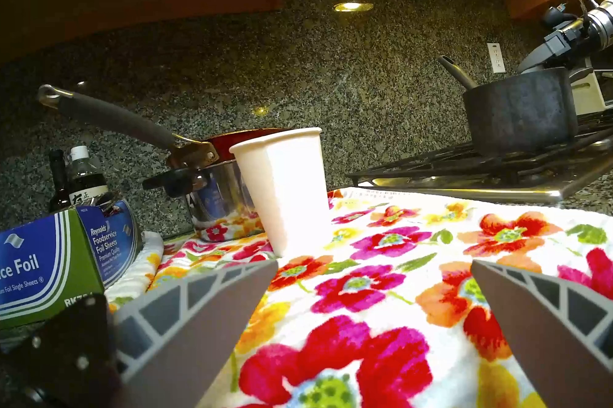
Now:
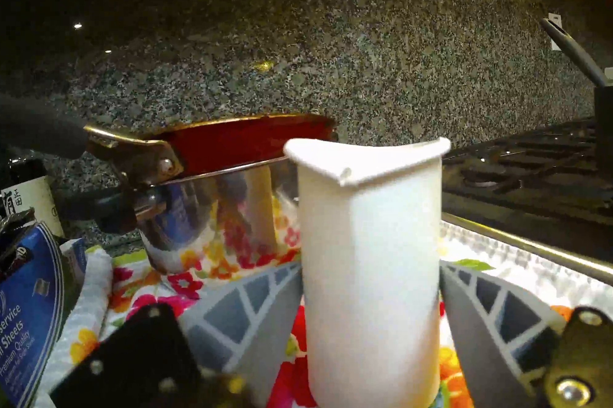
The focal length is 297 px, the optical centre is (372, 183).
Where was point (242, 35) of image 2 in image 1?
[243, 87]
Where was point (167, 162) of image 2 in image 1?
[210, 154]
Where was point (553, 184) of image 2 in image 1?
[454, 163]
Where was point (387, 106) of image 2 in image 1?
[354, 130]
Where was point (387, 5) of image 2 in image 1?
[347, 56]
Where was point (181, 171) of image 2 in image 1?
[218, 158]
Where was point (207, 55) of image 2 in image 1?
[218, 102]
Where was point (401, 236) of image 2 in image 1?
[306, 149]
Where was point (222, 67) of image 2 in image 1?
[230, 110]
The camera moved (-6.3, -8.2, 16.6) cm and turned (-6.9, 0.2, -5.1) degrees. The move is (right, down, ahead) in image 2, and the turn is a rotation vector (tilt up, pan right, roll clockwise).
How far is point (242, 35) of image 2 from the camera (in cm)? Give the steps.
Match in image 1: (243, 87)
Lens distortion: too large to triangulate
Depth by eye ≈ 44.1 cm
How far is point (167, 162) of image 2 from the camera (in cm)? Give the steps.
Match in image 1: (210, 154)
Lens distortion: too large to triangulate
Depth by eye ≈ 17.5 cm
